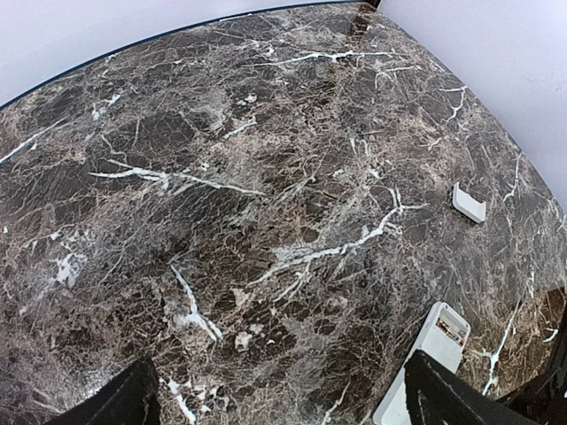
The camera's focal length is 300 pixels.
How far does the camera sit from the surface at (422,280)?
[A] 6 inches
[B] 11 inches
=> B
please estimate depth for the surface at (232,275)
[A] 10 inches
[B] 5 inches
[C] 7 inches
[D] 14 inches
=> A
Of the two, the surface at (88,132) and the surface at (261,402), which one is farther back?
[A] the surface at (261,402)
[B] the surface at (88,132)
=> B
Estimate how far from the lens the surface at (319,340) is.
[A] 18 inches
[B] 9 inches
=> B
